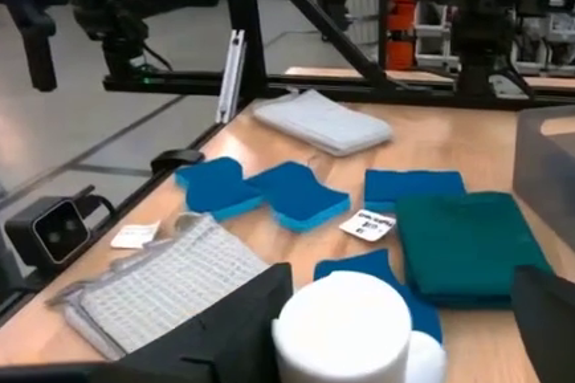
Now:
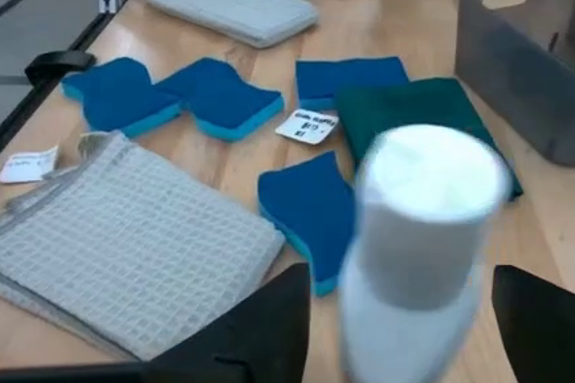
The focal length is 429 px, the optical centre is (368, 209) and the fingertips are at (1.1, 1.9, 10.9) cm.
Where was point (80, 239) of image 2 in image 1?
[158, 299]
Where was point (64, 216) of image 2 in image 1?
[151, 278]
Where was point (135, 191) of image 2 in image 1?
[211, 264]
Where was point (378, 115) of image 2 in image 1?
[431, 221]
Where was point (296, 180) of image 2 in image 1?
[348, 270]
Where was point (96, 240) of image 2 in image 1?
[170, 301]
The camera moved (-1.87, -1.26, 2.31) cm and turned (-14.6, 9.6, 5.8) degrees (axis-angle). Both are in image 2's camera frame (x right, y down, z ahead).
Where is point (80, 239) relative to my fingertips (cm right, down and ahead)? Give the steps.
Same point in image 1: (158, 299)
Lens distortion: small
Corrected for the turn = (158, 299) rotated by (14.6, -9.6, -5.8) degrees = (73, 218)
Disparity in y = 218 - 239 = -21 px
Pixels from centre = 218 - 209 = 9 px
Depth = (focal length · move down - pixels from centre · move ahead) / disparity = (429 · (-1.26) - 9 · 2.31) / (-21) = (-540.54 - 20.79) / (-21) = -561.33 / (-21) = 26.7 cm
Right of the camera ≈ -18.1 cm
Down from the camera ≈ 1.9 cm
Offset = (right, down, depth) - fingertips = (-18.1, 1.9, 26.7) - (1.1, 1.9, 10.9) = (-19.2, 0.0, 15.8) cm
Would closing now pinch that exact spot? no
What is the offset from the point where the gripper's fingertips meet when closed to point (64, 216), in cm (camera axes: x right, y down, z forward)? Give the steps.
Same point in image 1: (151, 278)
Lens distortion: small
Corrected for the turn = (151, 278) rotated by (14.6, -9.6, -5.8) degrees = (59, 197)
Disparity in y = 197 - 216 = -19 px
Pixels from centre = 197 - 209 = -12 px
Depth = (focal length · move down - pixels from centre · move ahead) / disparity = (429 · (-1.26) - (-12) · 2.31) / (-19) = (-540.54 - (-27.72)) / (-19) = -512.82 / (-19) = 27.0 cm
Right of the camera ≈ -19.4 cm
Down from the camera ≈ 0.5 cm
Offset = (right, down, depth) - fingertips = (-19.4, 0.5, 27.0) - (1.1, 1.9, 10.9) = (-20.5, -1.4, 16.1) cm
Would closing now pinch that exact spot? no
